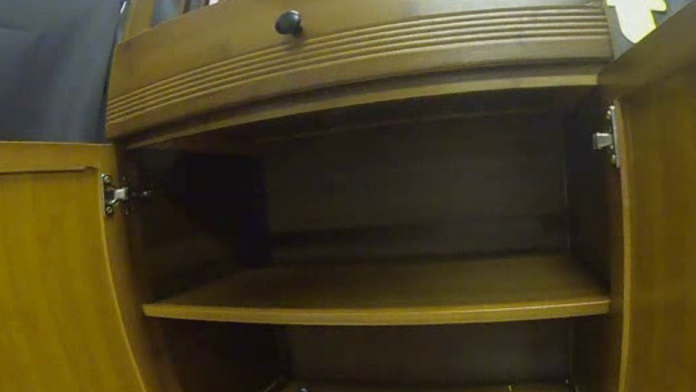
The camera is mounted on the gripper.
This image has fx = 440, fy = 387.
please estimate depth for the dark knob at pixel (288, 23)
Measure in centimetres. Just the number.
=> 37.8
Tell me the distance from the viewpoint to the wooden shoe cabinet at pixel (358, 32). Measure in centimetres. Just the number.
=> 37.0
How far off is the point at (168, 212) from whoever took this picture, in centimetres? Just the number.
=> 55.9
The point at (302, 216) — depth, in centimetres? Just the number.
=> 73.9
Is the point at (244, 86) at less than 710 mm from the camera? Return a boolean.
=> true
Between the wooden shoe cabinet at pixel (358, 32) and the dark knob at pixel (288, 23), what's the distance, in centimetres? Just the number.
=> 6.9
